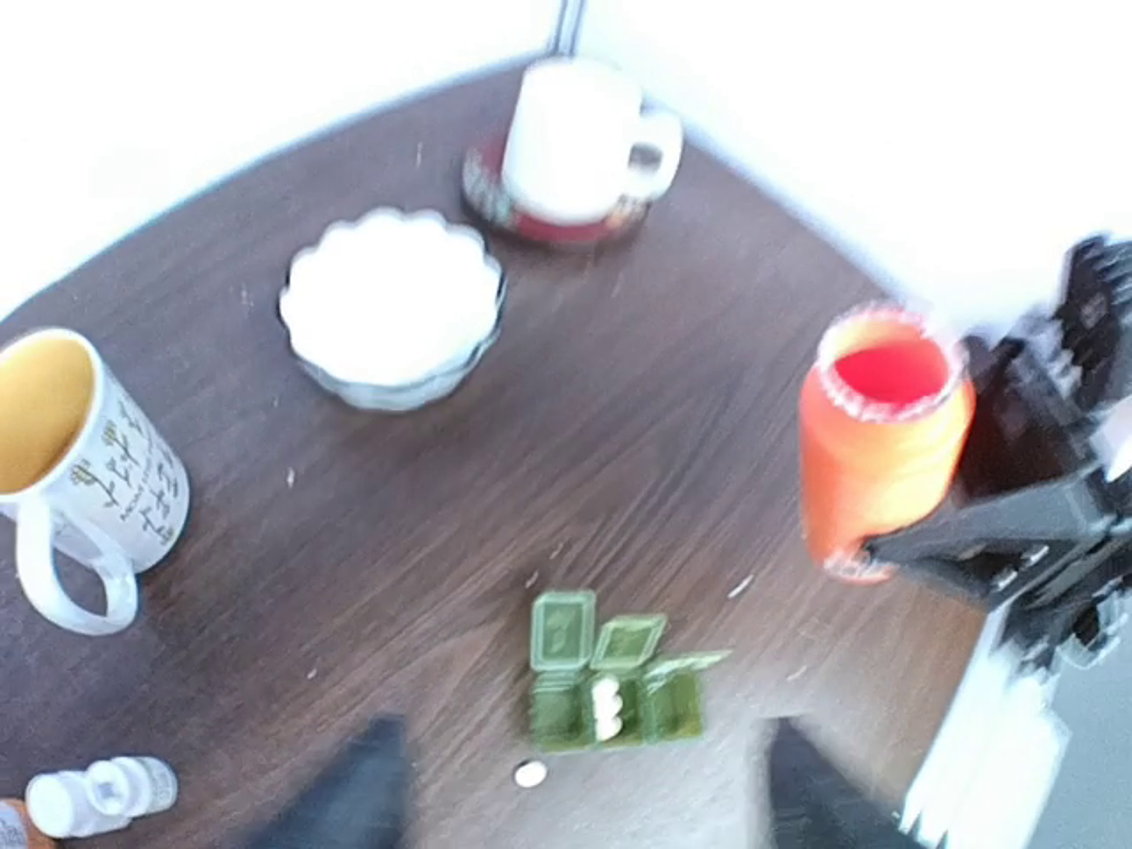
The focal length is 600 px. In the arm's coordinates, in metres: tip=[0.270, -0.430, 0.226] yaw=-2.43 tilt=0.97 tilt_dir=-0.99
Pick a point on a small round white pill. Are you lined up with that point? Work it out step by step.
Small round white pill: pixel (533, 770)
Going straight down, the gripper lands at: (502, 755)
Error right in the picture ≈ 0.016 m
Error up in the picture ≈ -0.007 m
Picture right, in the arm's axes = (cos(yaw), sin(yaw)) = (cos(-2.43), sin(-2.43)) = (-0.757, -0.653)
Picture up, in the arm's axes = (-sin(yaw), cos(yaw)) = (0.653, -0.757)
Move = error right × picture right + error up × picture up = 0.016 × (-0.757, -0.653) + (-0.007) × (0.653, -0.757) = (-0.017, -0.005) m
Target = tip + move = (0.270, -0.430) + (-0.017, -0.005) = (0.253, -0.435) m
Distance to move = √((-0.017)² + (-0.005)²) = 0.018 m
Lined up (within 0.02 m)? 0.018 < 0.02, so yes
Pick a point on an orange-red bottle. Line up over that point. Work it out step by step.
Orange-red bottle: pixel (862, 485)
Going straight down, the gripper lands at: (502, 755)
Error right in the picture ≈ 0.086 m
Error up in the picture ≈ 0.069 m
Picture right, in the arm's axes = (cos(yaw), sin(yaw)) = (cos(-2.43), sin(-2.43)) = (-0.757, -0.653)
Picture up, in the arm's axes = (-sin(yaw), cos(yaw)) = (0.653, -0.757)
Move = error right × picture right + error up × picture up = 0.086 × (-0.757, -0.653) + 0.069 × (0.653, -0.757) = (-0.020, -0.108) m
Target = tip + move = (0.270, -0.430) + (-0.020, -0.108) = (0.250, -0.538) m
Distance to move = √((-0.020)² + (-0.108)²) = 0.110 m
Lined up already (within 0.02 m)? 0.110 ≥ 0.02, so no
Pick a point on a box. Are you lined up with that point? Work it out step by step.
Box: pixel (662, 708)
Going straight down, the gripper lands at: (502, 755)
Error right in the picture ≈ 0.082 m
Error up in the picture ≈ 0.027 m
Picture right, in the arm's axes = (cos(yaw), sin(yaw)) = (cos(-2.43), sin(-2.43)) = (-0.757, -0.653)
Picture up, in the arm's axes = (-sin(yaw), cos(yaw)) = (0.653, -0.757)
Move = error right × picture right + error up × picture up = 0.082 × (-0.757, -0.653) + 0.027 × (0.653, -0.757) = (-0.044, -0.074) m
Target = tip + move = (0.270, -0.430) + (-0.044, -0.074) = (0.226, -0.504) m
Distance to move = √((-0.044)² + (-0.074)²) = 0.086 m
Lined up (within 0.02 m)? 0.086 ≥ 0.02, so no
